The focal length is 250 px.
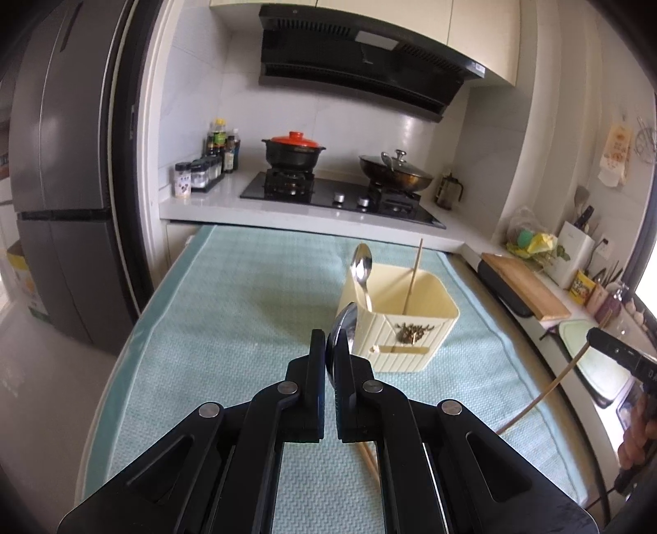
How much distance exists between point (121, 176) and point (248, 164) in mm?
700

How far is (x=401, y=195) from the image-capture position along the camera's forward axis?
0.95 m

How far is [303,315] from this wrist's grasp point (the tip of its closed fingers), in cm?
33.3

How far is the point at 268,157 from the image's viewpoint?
2.838 feet

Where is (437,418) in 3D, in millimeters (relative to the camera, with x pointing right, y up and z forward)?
(33, -43, 61)

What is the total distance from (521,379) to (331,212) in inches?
27.23

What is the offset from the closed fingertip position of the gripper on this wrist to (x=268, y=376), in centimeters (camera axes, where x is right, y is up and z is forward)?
(-8.3, -11.5, 20.6)

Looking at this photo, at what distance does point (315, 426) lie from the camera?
6.3cm

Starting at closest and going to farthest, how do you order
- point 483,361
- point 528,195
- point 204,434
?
1. point 204,434
2. point 483,361
3. point 528,195

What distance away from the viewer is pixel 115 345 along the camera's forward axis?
2.781 ft

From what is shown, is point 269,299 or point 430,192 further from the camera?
point 430,192

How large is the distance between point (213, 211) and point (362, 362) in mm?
704

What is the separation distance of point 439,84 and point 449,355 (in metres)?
1.10

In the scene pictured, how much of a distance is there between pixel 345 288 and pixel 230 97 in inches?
44.21

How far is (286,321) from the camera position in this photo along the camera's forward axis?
1.431 ft

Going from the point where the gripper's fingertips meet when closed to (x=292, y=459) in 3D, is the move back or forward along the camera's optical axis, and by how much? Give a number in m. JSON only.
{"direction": "forward", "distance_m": 0.108}

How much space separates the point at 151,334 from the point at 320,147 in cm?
83.3

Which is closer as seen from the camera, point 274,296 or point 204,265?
point 274,296

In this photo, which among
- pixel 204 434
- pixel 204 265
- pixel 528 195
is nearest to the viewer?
pixel 204 434

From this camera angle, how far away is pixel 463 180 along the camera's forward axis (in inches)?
43.60

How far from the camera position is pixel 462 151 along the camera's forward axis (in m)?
1.10

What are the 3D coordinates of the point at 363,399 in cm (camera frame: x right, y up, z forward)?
(1.1, -3.9, 7.0)

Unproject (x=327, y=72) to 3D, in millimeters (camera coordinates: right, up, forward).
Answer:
(2, 842, 827)

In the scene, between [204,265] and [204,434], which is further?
[204,265]

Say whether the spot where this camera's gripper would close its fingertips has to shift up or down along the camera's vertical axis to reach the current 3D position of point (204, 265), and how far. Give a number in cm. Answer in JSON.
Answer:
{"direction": "up", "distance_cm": 5.1}

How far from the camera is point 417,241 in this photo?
0.78 m

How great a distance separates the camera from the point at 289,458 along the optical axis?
23.9 centimetres
